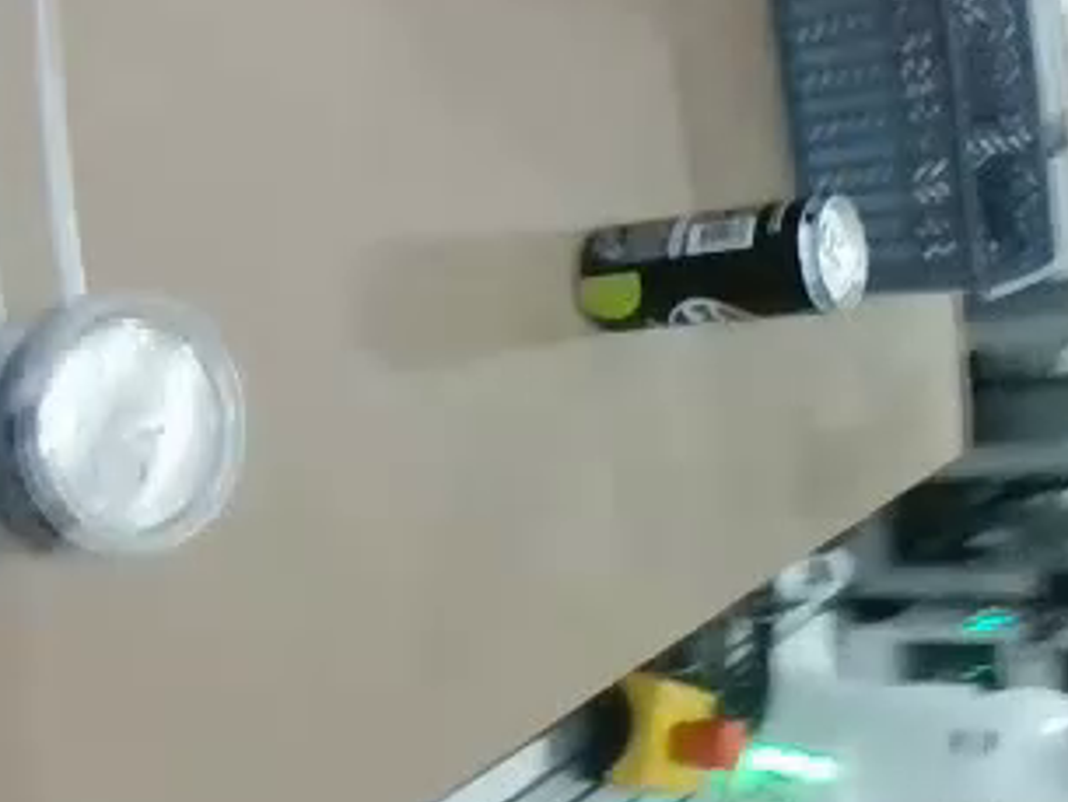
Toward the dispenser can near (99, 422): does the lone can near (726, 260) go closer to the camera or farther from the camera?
closer
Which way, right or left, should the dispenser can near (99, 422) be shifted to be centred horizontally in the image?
right
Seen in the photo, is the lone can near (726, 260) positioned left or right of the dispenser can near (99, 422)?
right
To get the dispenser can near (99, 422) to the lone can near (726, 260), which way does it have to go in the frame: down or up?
up
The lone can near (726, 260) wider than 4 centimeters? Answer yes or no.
yes
